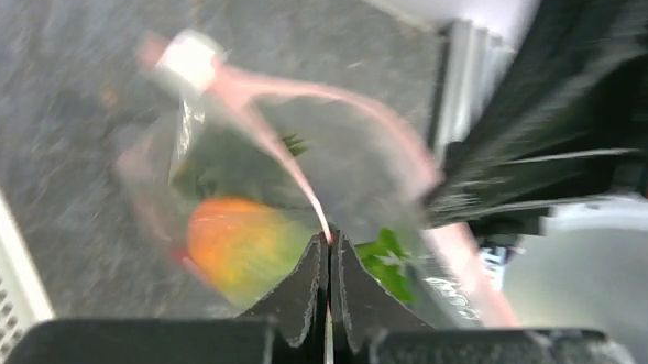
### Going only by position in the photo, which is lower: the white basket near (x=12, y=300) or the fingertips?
the white basket near (x=12, y=300)

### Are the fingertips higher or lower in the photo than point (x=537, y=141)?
lower

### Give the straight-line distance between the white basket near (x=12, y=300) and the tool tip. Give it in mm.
355 mm

